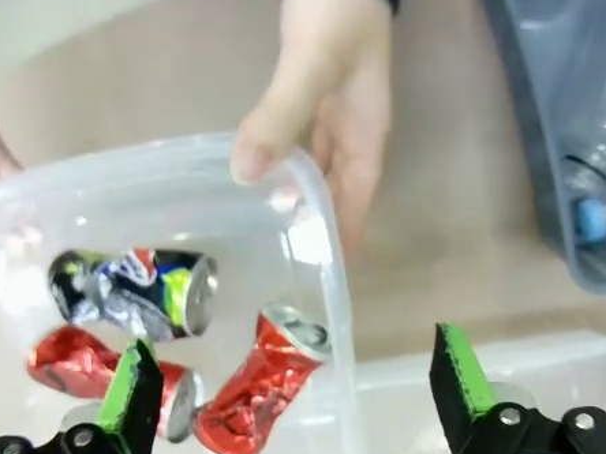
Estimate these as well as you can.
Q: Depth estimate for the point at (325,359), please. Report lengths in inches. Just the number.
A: 9.7
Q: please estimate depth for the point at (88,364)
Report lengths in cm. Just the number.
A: 27.3
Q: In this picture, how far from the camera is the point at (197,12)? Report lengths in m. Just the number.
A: 0.436
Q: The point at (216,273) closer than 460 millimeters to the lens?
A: yes
